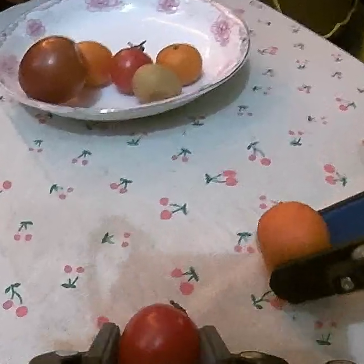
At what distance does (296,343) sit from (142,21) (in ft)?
0.89

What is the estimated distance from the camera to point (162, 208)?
210 millimetres

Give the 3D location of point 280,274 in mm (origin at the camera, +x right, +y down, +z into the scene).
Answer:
(38, 34, 151)

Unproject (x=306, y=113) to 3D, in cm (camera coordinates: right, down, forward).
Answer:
(8.4, -4.8, 26.7)

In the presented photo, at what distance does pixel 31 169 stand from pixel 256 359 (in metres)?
0.17

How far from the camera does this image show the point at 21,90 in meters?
0.23

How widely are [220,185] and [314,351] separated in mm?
100

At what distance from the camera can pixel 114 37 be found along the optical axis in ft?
1.02

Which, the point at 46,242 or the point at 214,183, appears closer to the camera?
the point at 46,242

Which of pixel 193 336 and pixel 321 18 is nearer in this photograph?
pixel 193 336

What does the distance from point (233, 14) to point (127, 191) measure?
0.541 ft

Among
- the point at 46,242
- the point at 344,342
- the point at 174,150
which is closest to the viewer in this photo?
the point at 344,342

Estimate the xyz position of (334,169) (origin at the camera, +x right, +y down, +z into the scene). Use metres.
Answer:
(0.090, -0.009, 0.233)

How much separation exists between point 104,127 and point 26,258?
0.10 m

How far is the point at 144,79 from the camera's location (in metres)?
0.23

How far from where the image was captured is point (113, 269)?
0.607 feet

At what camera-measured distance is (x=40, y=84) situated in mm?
217

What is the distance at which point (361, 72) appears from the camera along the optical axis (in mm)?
311

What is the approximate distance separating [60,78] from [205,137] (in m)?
0.09

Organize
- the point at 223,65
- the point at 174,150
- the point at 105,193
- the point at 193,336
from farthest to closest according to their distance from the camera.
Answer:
the point at 223,65 → the point at 174,150 → the point at 105,193 → the point at 193,336

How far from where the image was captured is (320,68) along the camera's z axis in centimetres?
30.8

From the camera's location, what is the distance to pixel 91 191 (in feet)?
0.71

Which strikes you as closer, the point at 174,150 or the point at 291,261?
the point at 291,261
